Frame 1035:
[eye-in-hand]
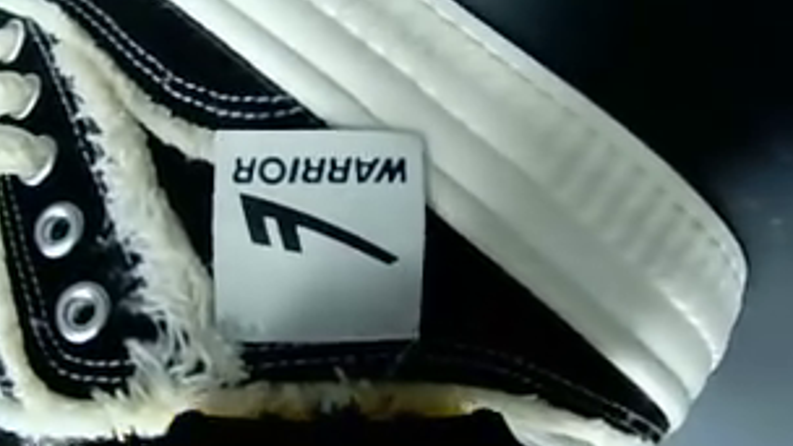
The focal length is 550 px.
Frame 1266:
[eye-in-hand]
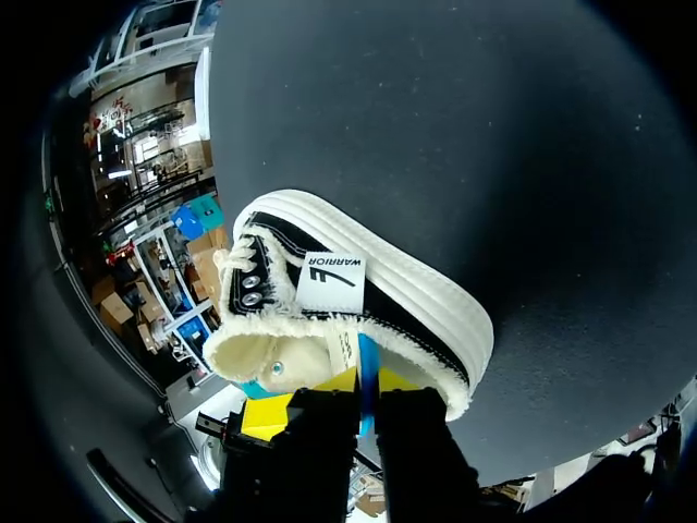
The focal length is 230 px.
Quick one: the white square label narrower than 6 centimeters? Yes.
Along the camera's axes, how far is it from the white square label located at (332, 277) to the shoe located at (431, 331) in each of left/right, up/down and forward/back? Right 4.9 centimeters, down 2.6 centimeters, back 1.3 centimeters.
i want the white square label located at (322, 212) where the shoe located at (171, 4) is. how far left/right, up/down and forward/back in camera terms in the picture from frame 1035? Left 2.9 centimeters, up 3.8 centimeters, forward 1.3 centimeters.
